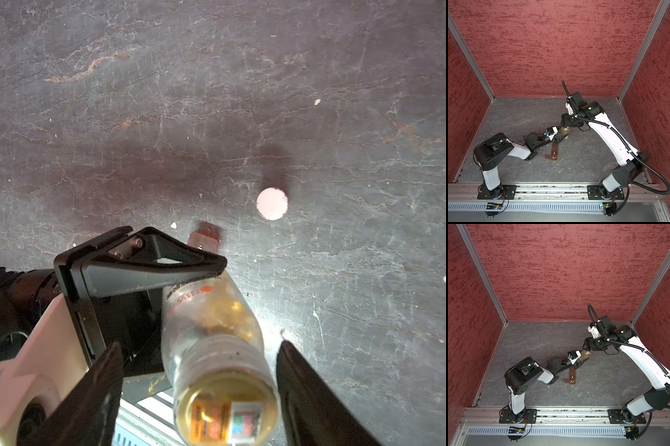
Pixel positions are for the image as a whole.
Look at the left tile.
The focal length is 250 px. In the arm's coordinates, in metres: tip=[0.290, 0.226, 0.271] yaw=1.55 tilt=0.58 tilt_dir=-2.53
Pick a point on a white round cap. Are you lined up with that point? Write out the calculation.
White round cap: pixel (272, 203)
Where the gripper would land: (192, 360)
Offset right in the image ≈ 0.019 m
Offset up in the image ≈ 0.060 m
Image right, in the arm's axes = (cos(yaw), sin(yaw)) = (cos(1.55), sin(1.55)) = (0.021, 1.000)
Image up, in the arm's axes = (-sin(yaw), cos(yaw)) = (-1.000, 0.021)
Move = offset right × image right + offset up × image up = 0.019 × (0.021, 1.000) + 0.060 × (-1.000, 0.021) = (-0.060, 0.020) m
Target = tip + move = (0.290, 0.226) + (-0.060, 0.020) = (0.230, 0.246) m
Length of the move = √((-0.060)² + 0.020²) = 0.063 m
Lined up (within 0.02 m)? 0.063 ≥ 0.02, so no
